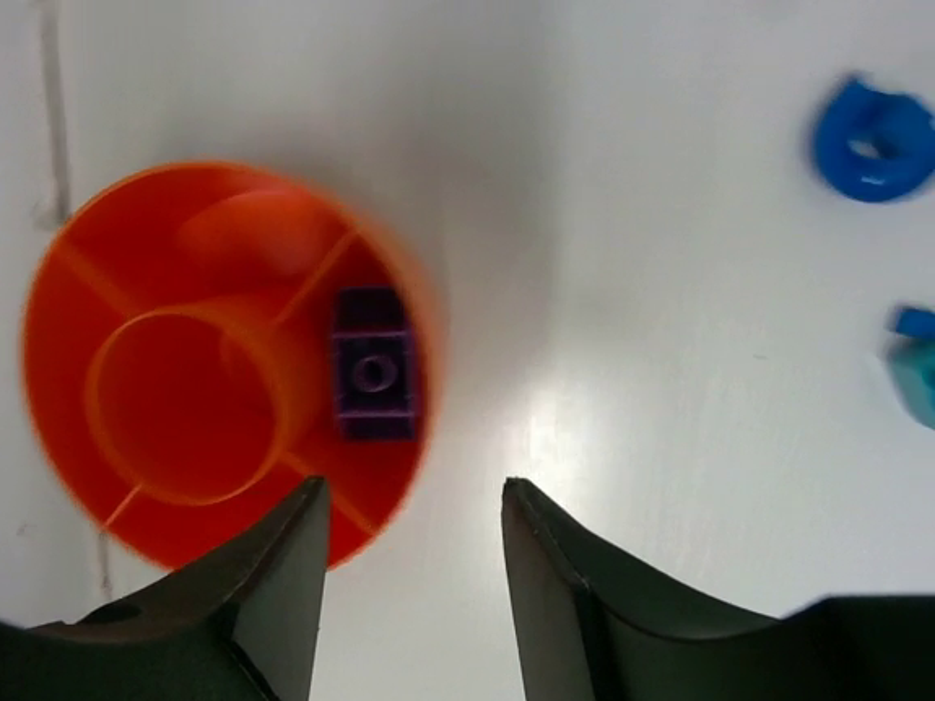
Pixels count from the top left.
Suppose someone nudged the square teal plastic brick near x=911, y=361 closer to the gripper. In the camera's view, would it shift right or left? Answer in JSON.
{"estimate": "left"}
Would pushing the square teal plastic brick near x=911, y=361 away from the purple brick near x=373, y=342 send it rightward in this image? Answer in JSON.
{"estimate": "yes"}
